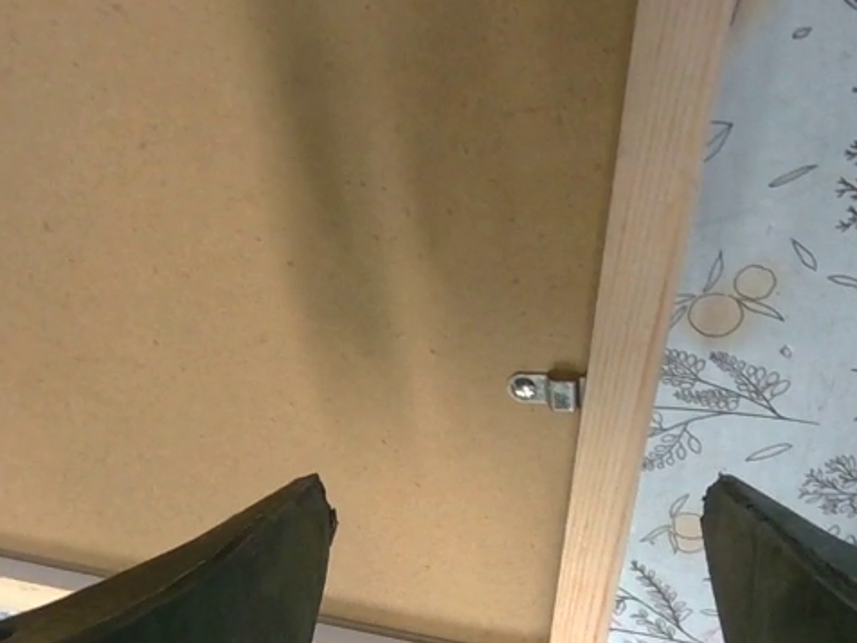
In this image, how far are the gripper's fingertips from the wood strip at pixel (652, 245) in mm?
53

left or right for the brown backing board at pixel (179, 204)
left

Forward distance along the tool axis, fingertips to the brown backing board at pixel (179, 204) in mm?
62

